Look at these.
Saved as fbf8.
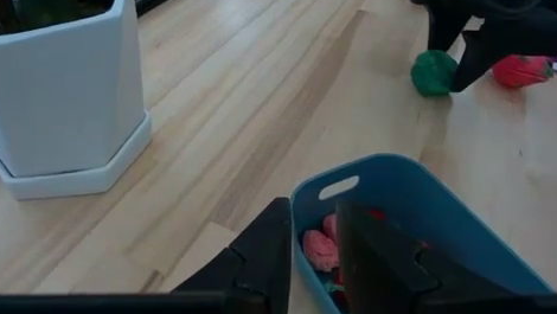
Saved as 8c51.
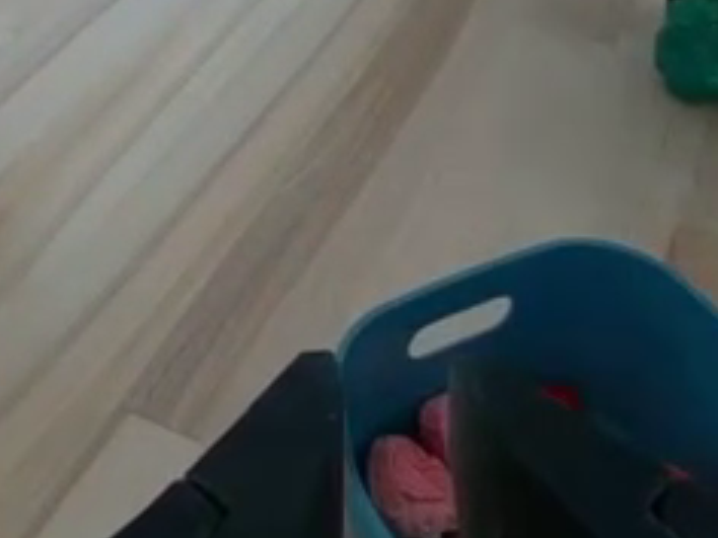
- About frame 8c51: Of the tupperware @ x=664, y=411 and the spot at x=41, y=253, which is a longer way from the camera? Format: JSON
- {"estimate": "spot at x=41, y=253"}
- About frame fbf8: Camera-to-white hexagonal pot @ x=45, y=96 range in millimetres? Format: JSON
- {"estimate_mm": 229}
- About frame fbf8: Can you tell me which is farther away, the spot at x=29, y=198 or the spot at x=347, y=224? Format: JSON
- {"estimate": "spot at x=29, y=198"}
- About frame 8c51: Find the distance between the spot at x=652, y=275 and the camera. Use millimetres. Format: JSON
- {"estimate_mm": 262}
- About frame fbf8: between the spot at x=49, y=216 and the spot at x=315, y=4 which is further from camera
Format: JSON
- {"estimate": "spot at x=315, y=4"}
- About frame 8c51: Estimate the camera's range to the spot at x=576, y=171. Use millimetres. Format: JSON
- {"estimate_mm": 383}
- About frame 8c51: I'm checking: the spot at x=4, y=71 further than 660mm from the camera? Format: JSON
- {"estimate": false}
